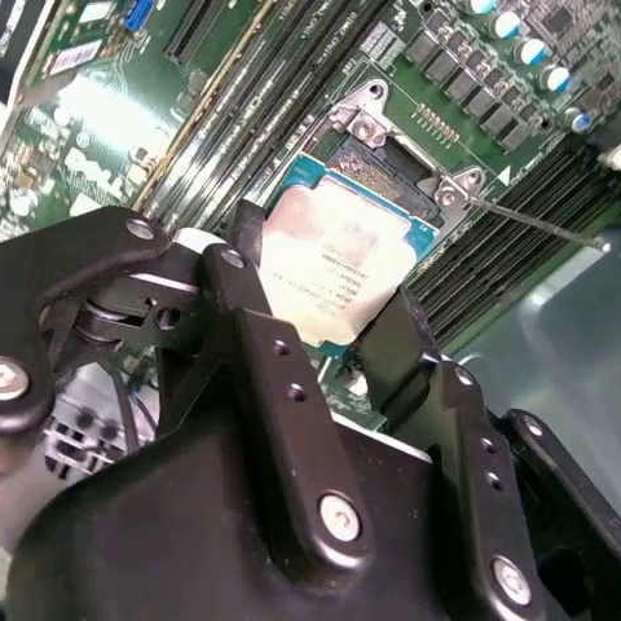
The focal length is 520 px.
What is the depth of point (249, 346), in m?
0.08
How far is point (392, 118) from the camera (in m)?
0.20
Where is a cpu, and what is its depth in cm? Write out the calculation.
Location: (338, 265)
Edges: (264, 223), (390, 295)
Span in the image = √((390 − 264)² + (295 − 223)²) = 145 px
True span ≈ 4.2 cm
Distance = focal length × true span ÷ span in the image = 520 × 4.2 ÷ 145 = 15.1 cm
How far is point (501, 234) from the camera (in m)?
0.23
